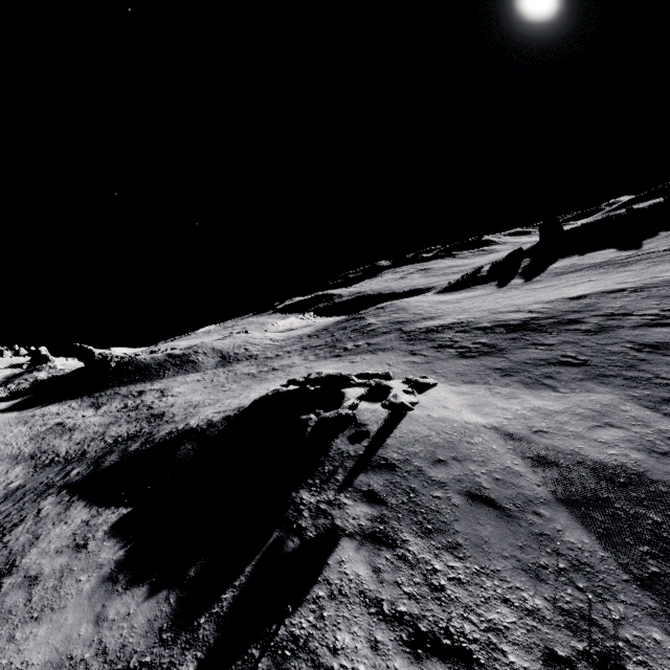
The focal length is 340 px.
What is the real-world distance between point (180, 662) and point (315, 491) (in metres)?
3.85

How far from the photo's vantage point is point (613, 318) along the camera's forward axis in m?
14.9

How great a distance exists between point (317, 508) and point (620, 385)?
9.71 m

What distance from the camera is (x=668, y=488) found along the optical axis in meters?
6.57

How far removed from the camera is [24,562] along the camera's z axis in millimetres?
8602

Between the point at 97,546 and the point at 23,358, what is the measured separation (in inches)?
3138

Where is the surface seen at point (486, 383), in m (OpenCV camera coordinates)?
(5.63, 1.81, 12.46)

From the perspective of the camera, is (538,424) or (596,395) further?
(596,395)

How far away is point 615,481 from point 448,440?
11.6 feet

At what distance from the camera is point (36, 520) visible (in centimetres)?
1075

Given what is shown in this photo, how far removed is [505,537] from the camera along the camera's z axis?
21.2 ft

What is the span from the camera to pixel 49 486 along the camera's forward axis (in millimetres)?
14070

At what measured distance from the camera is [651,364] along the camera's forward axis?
10.7 m

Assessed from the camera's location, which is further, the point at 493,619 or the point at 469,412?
the point at 469,412

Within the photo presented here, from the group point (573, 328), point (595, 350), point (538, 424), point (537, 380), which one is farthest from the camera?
point (573, 328)

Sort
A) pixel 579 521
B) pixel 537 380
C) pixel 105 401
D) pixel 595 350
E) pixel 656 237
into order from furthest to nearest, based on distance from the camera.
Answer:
1. pixel 656 237
2. pixel 105 401
3. pixel 595 350
4. pixel 537 380
5. pixel 579 521

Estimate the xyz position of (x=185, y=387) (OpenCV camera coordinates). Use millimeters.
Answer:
(-12462, 4416, 27984)

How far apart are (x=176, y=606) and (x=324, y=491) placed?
3566 mm

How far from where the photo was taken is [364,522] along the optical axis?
23.7 feet

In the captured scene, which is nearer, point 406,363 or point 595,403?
point 595,403

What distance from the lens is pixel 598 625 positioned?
4996 millimetres

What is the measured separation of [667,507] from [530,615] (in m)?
3.56

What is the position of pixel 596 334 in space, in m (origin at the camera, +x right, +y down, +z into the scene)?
(10.81, -0.02, 13.87)
